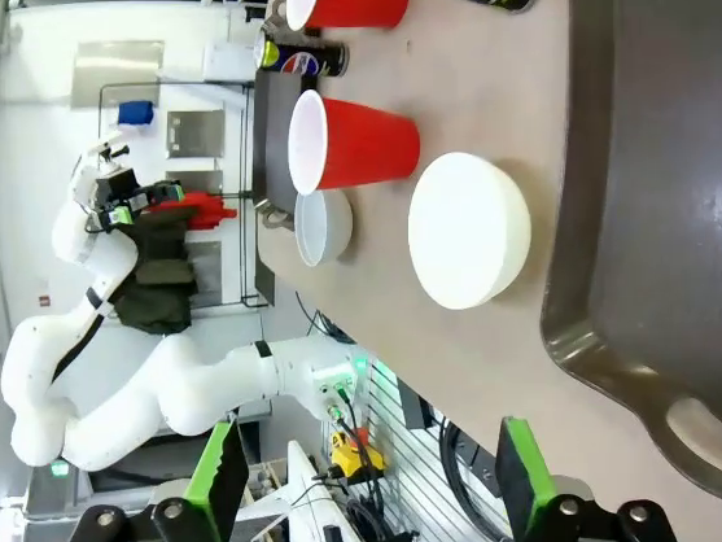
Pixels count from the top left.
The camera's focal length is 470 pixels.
### How long would a straight line from the surface at (x=534, y=374) to the surface at (x=297, y=471) be?
[A] 1029 mm [B] 490 mm [C] 234 mm
[A] 1029 mm

### How far is the surface at (x=534, y=374) from me, looking through this camera?
[A] 333 mm [B] 716 mm
[A] 333 mm

### Which is the more faraway one, the surface at (x=297, y=471) or the surface at (x=718, y=244)?
[A] the surface at (x=297, y=471) [B] the surface at (x=718, y=244)
[A] the surface at (x=297, y=471)

### depth from camera for the surface at (x=101, y=212)
[A] 1098 mm [B] 1731 mm [C] 2728 mm [D] 697 mm
[D] 697 mm

### the depth at the surface at (x=631, y=81)?
[A] 233 mm [B] 165 mm [C] 83 mm [D] 117 mm
[A] 233 mm

